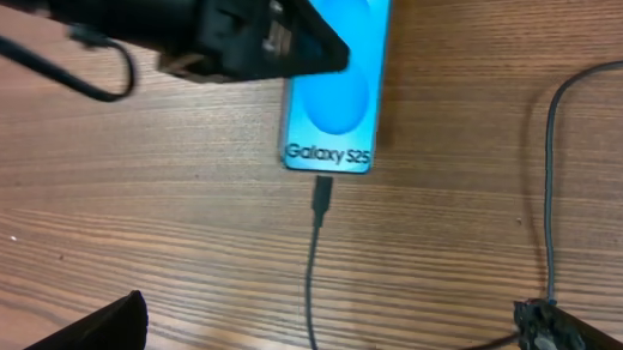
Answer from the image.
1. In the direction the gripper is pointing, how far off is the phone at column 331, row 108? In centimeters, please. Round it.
20 cm
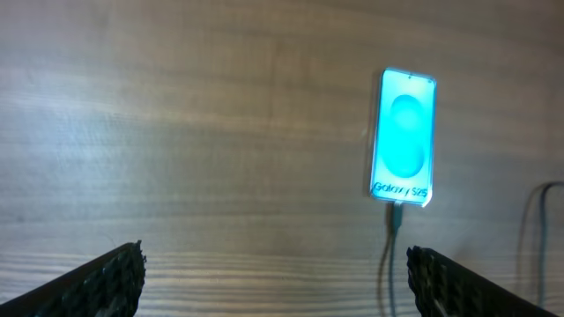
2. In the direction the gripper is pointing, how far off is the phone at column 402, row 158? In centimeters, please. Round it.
21 cm
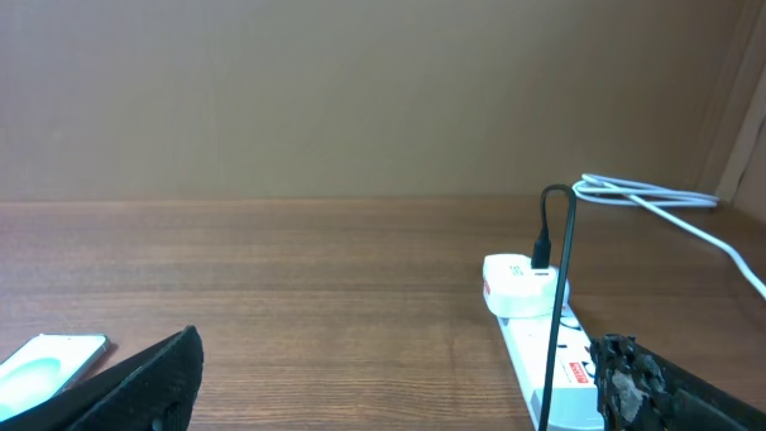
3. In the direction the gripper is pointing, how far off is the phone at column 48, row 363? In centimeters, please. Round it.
17 cm
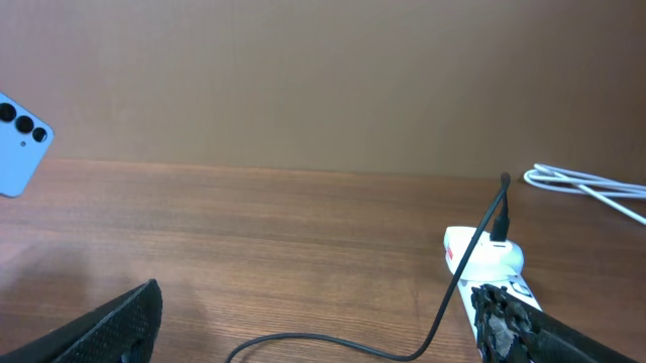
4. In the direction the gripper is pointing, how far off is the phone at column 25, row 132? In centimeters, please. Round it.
19 cm
